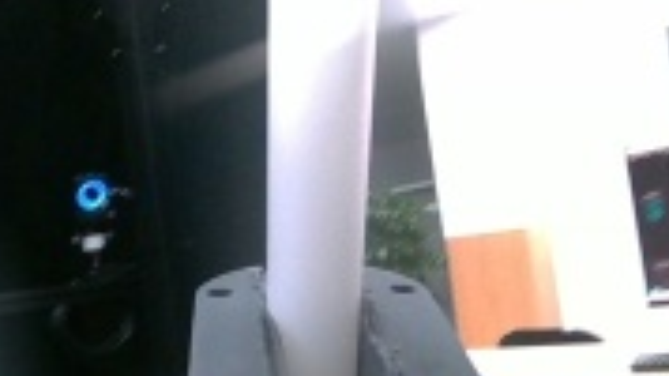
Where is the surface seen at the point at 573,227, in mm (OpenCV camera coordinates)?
(1407, 252, 5096)

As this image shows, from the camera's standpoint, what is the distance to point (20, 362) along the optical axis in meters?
1.600

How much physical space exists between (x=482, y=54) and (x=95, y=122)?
3919mm

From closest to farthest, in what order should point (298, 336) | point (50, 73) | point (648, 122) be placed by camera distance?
point (298, 336) → point (50, 73) → point (648, 122)

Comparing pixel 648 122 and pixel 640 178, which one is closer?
pixel 640 178

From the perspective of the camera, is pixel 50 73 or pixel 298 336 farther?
pixel 50 73

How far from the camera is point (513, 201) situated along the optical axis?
5273 mm

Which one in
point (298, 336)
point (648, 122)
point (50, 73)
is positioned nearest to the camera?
point (298, 336)

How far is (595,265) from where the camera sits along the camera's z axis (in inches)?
196.71

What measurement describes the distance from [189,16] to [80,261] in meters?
0.594

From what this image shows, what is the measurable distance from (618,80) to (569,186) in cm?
64.6

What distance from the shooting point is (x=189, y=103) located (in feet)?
6.019

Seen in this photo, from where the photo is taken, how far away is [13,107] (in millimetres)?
1690

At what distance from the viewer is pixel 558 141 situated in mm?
5166

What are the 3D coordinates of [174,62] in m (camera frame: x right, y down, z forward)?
(-0.366, -0.282, 1.868)

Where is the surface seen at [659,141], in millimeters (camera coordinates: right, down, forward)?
(690, -93, 1874)

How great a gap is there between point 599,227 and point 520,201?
1.626ft

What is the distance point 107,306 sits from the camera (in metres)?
1.807

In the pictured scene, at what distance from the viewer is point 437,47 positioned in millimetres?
5619

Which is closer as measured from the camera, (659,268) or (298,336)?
(298,336)

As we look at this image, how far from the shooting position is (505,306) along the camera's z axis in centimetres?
480.8

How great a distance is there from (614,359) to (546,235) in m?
3.307

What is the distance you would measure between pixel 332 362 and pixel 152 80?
184.8 cm
